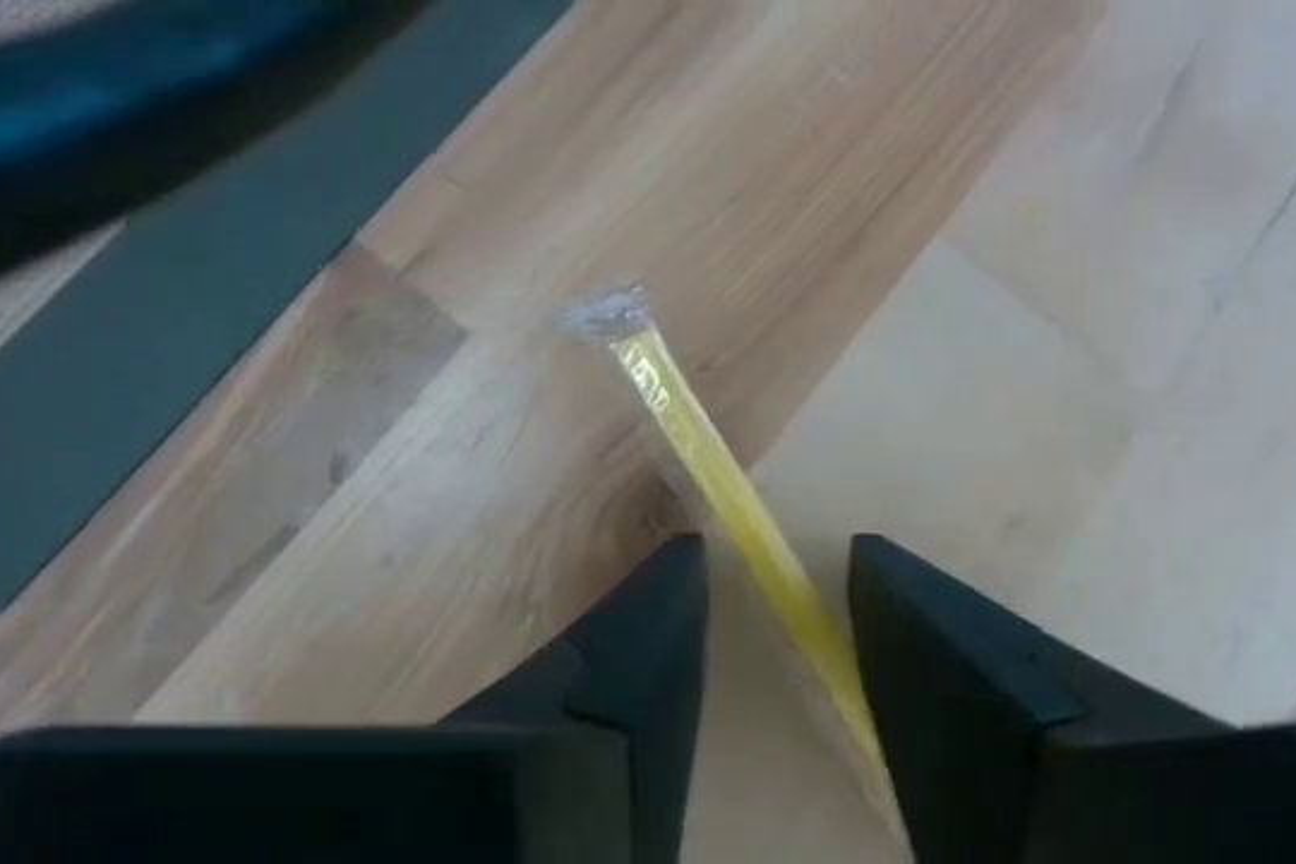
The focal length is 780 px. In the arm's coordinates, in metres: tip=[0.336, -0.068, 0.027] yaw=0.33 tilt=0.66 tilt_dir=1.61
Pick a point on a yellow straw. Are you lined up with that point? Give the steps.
Yellow straw: at (730, 519)
Going straight down, the gripper lands at: (782, 574)
Gap right in the image: about -0.010 m
Gap up in the image: about 0.005 m
Image right, in the arm's axes = (cos(yaw), sin(yaw)) = (cos(0.33), sin(0.33)) = (0.946, 0.324)
Image up, in the arm's axes = (-sin(yaw), cos(yaw)) = (-0.324, 0.946)
Move = gap right * image right + gap up * image up = -0.010 * (0.946, 0.324) + 0.005 * (-0.324, 0.946) = (-0.011, 0.001) m
Goal = tip + move = (0.336, -0.068) + (-0.011, 0.001) = (0.325, -0.067) m
Length of the move = sqrt((-0.011)^2 + 0.001^2) = 0.011 m
Lined up (within 0.02 m)? 0.011 < 0.02, so yes
